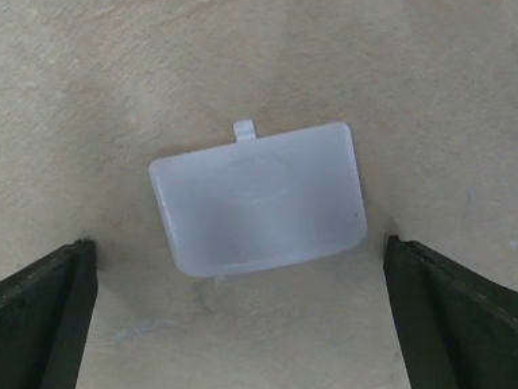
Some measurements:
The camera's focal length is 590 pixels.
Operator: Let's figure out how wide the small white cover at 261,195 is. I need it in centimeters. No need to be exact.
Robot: about 5 cm
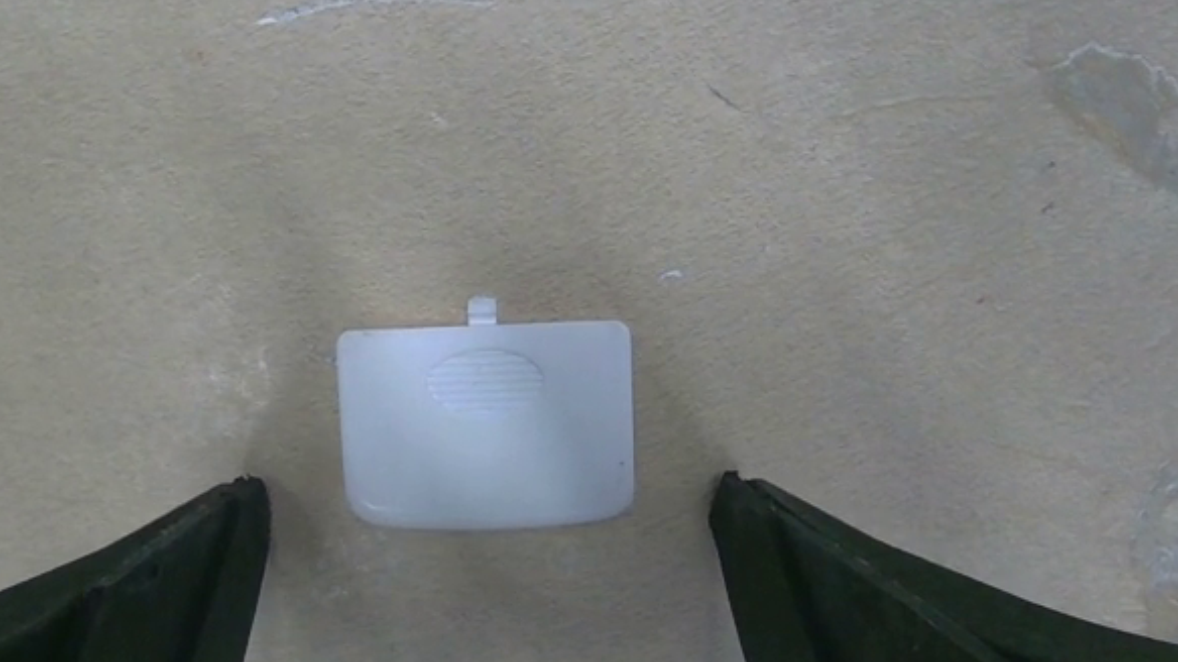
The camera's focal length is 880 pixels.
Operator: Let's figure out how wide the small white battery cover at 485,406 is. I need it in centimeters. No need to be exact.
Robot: about 5 cm
